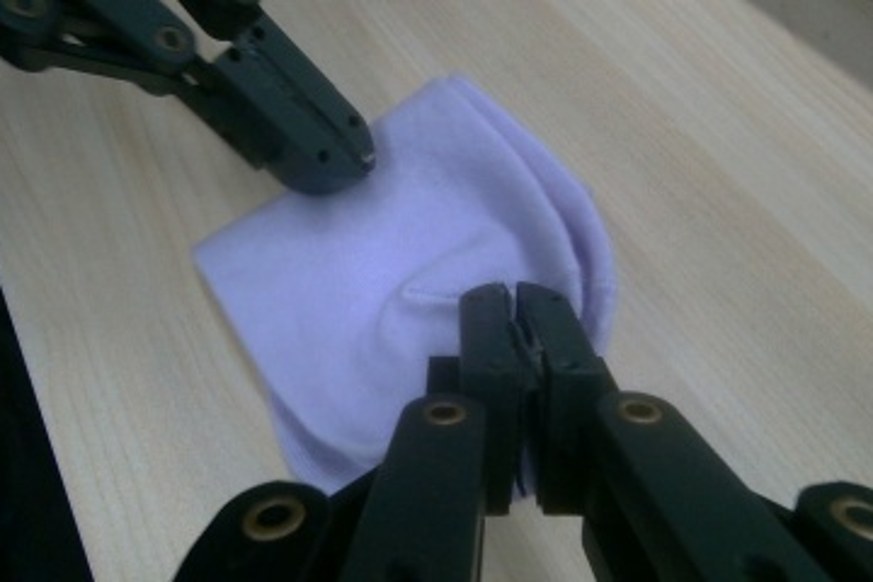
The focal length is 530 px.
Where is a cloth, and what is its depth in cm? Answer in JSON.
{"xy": [340, 272], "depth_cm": 11.6}
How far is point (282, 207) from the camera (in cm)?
13.7
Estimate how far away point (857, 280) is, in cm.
13.4
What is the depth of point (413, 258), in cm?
11.5
